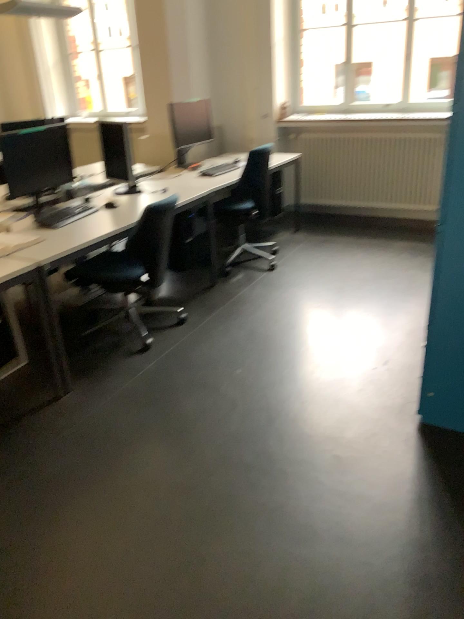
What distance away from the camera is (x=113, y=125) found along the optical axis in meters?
3.47

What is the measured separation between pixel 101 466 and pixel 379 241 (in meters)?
3.20

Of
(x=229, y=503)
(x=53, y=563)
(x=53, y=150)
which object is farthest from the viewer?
(x=53, y=150)

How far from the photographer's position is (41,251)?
96.2 inches

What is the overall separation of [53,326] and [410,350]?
6.26 feet

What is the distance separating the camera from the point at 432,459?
207 cm

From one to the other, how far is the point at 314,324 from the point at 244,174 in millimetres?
1458

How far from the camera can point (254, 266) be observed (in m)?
4.12

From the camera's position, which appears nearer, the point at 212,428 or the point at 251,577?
the point at 251,577

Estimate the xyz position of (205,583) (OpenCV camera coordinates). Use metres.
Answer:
(-0.08, 0.89, 1.65)

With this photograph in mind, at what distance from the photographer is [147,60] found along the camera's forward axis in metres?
4.58

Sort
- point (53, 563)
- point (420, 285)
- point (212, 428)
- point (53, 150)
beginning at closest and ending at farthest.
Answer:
1. point (53, 563)
2. point (212, 428)
3. point (53, 150)
4. point (420, 285)

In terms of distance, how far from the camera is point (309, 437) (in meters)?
2.23

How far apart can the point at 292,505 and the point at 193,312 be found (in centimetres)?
176

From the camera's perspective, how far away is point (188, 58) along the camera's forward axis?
462 centimetres

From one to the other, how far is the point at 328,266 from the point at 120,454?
2.41 meters

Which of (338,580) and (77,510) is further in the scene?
(77,510)

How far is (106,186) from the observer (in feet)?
11.2

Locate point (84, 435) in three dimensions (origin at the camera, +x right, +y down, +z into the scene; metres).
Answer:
(-0.66, 0.59, 2.32)

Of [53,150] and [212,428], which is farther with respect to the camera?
[53,150]

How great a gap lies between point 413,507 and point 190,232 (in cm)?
253

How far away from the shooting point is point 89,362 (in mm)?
2918

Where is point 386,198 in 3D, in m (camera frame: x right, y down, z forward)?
(1.50, -1.00, 4.96)
